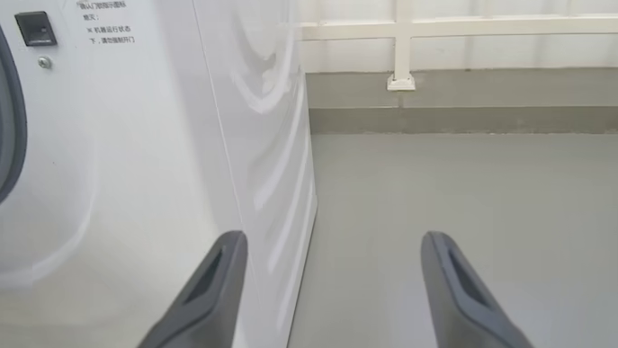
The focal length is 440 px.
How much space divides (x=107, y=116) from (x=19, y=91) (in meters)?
0.081

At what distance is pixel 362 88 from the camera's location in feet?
3.599

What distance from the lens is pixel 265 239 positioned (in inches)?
18.49

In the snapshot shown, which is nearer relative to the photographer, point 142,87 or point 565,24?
point 142,87

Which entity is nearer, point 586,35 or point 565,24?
point 565,24

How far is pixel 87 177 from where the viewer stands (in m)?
0.335

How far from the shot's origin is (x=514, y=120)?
0.972m

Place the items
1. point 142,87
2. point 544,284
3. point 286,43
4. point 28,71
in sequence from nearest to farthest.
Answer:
point 142,87
point 28,71
point 286,43
point 544,284

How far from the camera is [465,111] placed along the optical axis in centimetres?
97.9

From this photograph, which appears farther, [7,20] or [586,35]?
[586,35]

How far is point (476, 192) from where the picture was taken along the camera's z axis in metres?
0.821

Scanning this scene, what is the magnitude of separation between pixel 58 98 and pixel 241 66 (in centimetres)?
14.1

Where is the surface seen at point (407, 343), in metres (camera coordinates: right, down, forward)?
(0.128, 0.221, 0.573)

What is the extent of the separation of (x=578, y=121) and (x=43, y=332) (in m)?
1.033

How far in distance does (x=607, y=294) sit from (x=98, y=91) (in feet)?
2.213

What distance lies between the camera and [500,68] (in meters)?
1.122

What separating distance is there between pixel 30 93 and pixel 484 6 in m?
0.946

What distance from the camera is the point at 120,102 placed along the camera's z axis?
286 millimetres

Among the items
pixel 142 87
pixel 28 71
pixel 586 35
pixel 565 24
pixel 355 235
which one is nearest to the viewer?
pixel 142 87

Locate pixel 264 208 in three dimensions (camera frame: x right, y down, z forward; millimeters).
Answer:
(-46, 35, 460)

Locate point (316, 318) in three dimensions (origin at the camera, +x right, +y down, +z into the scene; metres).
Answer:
(0.010, 0.203, 0.622)

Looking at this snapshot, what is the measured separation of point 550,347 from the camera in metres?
0.544

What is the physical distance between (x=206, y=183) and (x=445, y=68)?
3.184ft
